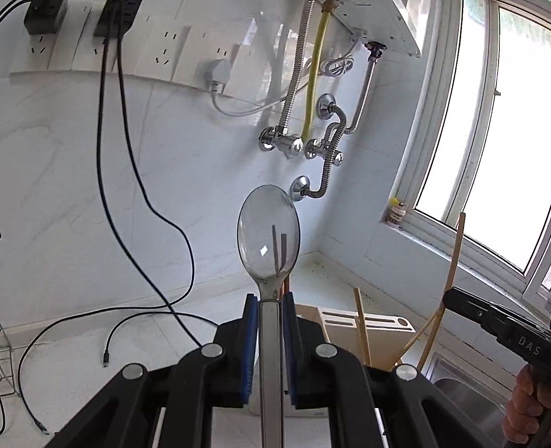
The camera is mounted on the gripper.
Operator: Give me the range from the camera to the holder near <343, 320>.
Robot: 30.3cm.
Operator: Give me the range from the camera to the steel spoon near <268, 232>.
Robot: 13.0cm.
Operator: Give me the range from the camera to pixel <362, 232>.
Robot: 73.5cm.
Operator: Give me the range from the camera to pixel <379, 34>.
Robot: 41.9cm.
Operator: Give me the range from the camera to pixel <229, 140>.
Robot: 41.0cm.
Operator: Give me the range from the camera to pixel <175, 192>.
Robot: 38.1cm.
